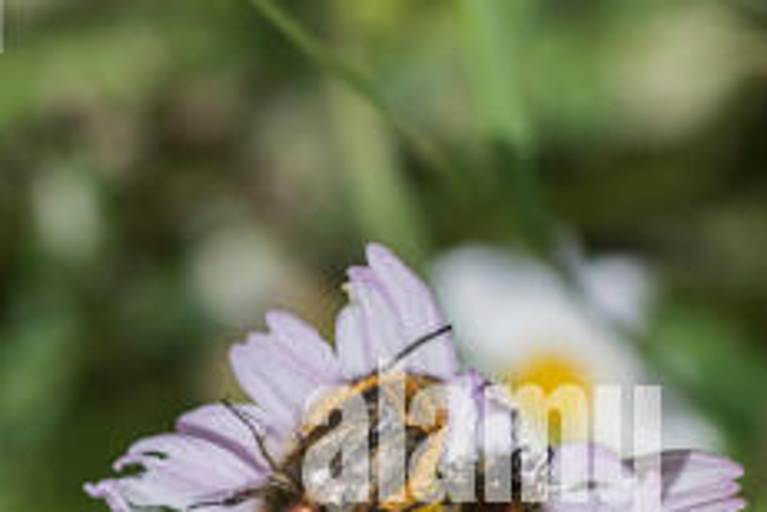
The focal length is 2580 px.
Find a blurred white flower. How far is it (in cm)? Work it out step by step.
Position in the image: (566, 334)
Edge pixels: (446, 254), (718, 440)
Apparent span = √((718 - 446)² + (440 - 254)²) = 330 px
Actual span ≈ 2.0 cm
Distance from the camera = focal length · actual span / apparent span = 2580 · 2.0 / 330 = 15.6 cm
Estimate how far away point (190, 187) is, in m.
0.169
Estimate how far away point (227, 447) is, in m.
0.106
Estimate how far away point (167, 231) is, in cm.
16.7
